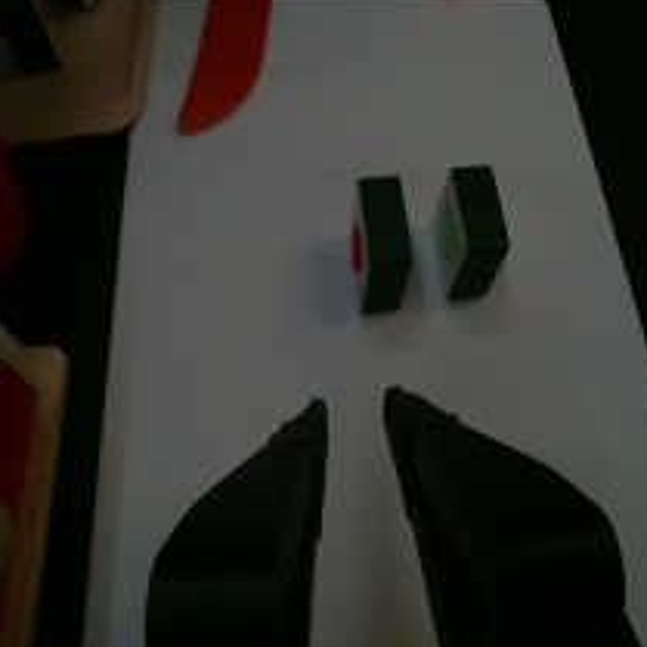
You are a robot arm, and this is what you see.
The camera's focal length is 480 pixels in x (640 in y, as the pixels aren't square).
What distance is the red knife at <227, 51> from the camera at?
11.4 in
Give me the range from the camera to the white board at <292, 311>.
9.3 in
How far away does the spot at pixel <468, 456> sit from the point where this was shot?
3.8 in
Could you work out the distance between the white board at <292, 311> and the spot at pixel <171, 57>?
5.9 in
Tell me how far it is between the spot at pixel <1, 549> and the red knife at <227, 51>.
8.9 in
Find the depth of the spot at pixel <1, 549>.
6.3 in
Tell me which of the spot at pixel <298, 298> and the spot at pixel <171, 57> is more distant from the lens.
the spot at pixel <171, 57>
